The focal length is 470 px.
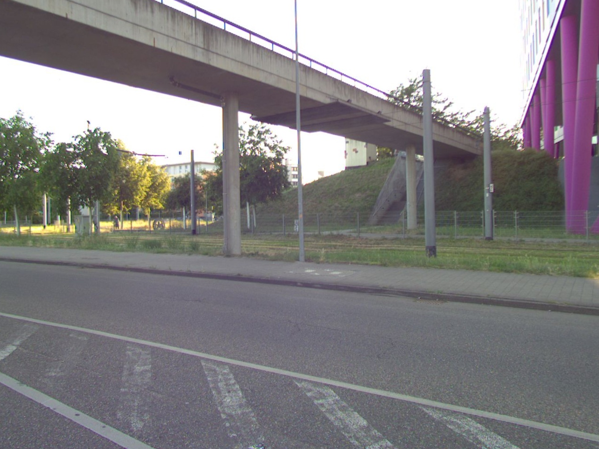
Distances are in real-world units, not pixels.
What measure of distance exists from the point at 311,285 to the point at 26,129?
23.2m

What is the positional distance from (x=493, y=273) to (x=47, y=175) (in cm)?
1989

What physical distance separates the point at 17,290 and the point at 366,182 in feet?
121

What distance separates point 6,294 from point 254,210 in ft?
105

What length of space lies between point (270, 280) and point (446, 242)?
47.7ft

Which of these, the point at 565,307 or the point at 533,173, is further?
the point at 533,173

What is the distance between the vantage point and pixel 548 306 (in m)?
8.39

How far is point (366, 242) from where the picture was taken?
83.2ft

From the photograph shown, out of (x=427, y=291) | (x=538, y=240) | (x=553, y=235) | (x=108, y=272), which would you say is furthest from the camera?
(x=553, y=235)

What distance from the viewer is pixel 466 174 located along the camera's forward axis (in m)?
38.3

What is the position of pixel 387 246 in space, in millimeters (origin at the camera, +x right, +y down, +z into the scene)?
(4179, 1007, 23434)

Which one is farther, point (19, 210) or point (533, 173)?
point (533, 173)

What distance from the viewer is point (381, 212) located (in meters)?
40.6

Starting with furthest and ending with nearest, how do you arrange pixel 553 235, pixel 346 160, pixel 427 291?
pixel 346 160
pixel 553 235
pixel 427 291

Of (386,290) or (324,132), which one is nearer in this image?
(386,290)

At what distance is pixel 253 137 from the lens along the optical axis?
119 ft

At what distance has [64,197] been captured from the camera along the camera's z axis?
22888mm

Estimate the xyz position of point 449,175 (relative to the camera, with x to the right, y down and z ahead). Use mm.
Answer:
(11950, -3904, 39376)

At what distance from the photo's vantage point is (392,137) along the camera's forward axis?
28.9 m

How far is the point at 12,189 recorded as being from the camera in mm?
25583

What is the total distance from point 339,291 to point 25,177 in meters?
22.2

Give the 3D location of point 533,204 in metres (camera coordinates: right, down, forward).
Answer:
(15.18, -1.32, 32.84)

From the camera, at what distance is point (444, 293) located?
9.28 meters
